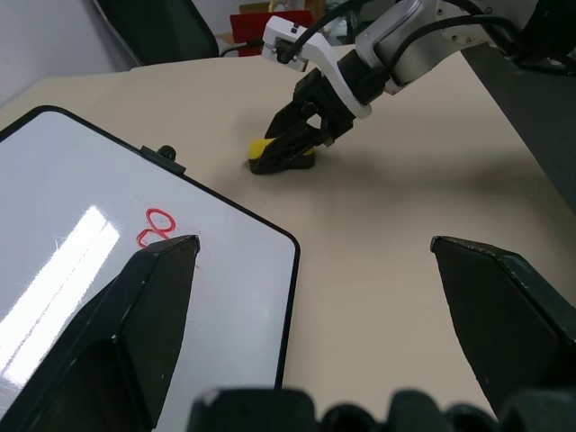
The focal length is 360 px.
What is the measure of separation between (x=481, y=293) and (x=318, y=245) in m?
0.23

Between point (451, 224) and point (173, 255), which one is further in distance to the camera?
point (451, 224)

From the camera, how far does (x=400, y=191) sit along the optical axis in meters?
0.34

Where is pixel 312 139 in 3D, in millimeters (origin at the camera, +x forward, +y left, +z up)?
(351, -25, 77)

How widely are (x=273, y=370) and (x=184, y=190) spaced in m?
0.13

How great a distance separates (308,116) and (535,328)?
0.31 meters

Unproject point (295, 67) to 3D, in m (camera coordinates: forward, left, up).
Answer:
(0.320, -0.007, 0.136)

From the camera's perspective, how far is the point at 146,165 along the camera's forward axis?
0.791 feet

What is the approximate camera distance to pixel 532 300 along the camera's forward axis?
6.4 centimetres

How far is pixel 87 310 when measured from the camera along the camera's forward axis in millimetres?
62

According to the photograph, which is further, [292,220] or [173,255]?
[292,220]

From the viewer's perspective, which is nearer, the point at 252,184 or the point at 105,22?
the point at 252,184

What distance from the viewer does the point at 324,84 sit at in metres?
0.32

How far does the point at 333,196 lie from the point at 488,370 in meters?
0.28

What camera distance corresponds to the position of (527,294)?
2.58 inches

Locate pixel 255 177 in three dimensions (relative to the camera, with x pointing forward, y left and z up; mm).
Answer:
(386, 35, 43)

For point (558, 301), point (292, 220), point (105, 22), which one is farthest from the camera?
point (105, 22)

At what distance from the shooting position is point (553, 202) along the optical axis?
0.32 metres

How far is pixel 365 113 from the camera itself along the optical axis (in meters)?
0.33

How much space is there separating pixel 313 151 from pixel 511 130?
231 millimetres

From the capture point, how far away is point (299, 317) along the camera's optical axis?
0.26 m

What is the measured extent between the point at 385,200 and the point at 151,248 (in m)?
0.28

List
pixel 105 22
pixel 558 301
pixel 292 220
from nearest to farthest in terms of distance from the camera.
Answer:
pixel 558 301, pixel 292 220, pixel 105 22
